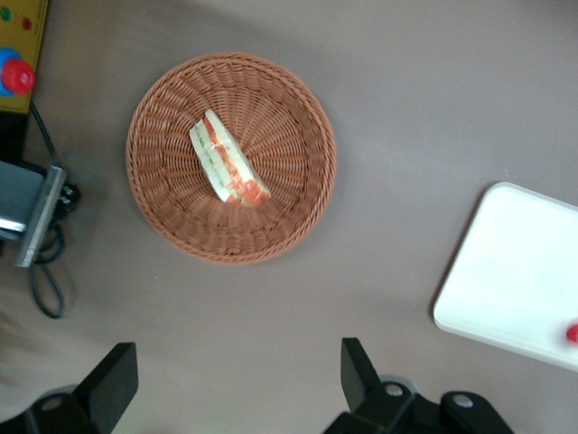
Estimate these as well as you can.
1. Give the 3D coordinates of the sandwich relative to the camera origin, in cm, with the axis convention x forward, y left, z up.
[43.4, 7.8, 6.4]
